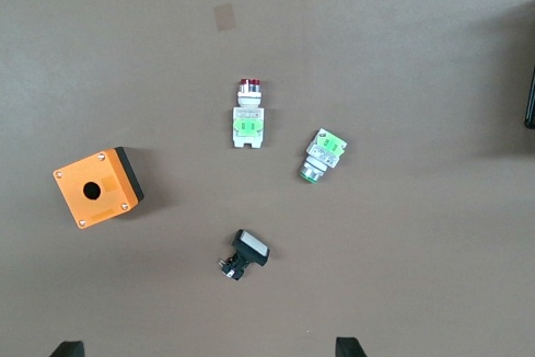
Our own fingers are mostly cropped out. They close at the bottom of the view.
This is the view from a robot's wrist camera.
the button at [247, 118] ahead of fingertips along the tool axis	36.2 cm
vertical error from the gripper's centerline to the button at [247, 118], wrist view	11.6 cm up
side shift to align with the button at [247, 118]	1.9 cm to the right
